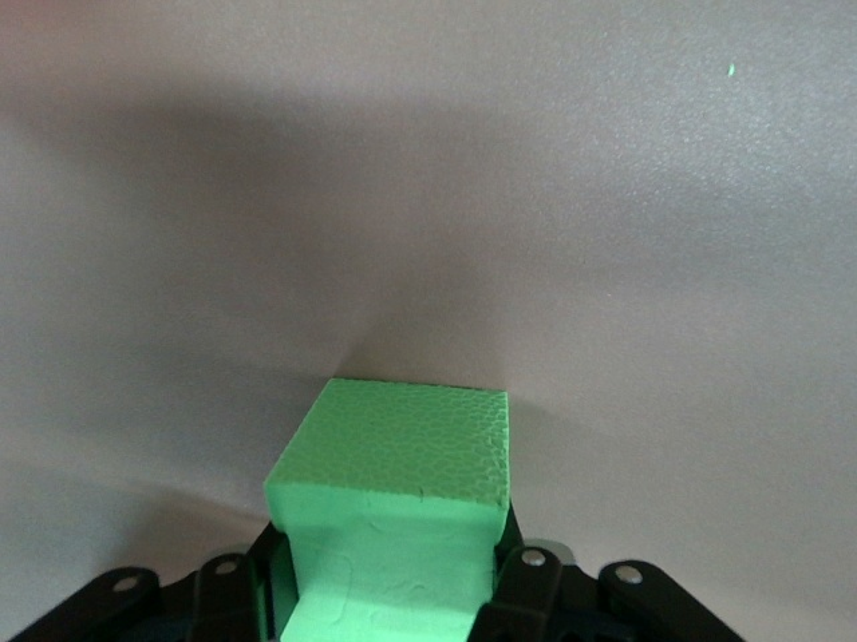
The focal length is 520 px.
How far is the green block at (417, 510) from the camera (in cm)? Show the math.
Real span ≈ 5.5 cm
Endpoints: (271, 510), (506, 510)
Apparent span = 506 - 271 = 235 px
Distance from the camera = focal length · real span / apparent span = 520 · 5.5 / 235 = 12.2 cm
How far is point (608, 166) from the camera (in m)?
0.144
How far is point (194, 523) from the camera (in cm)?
20.6
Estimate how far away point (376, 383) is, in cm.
17.0
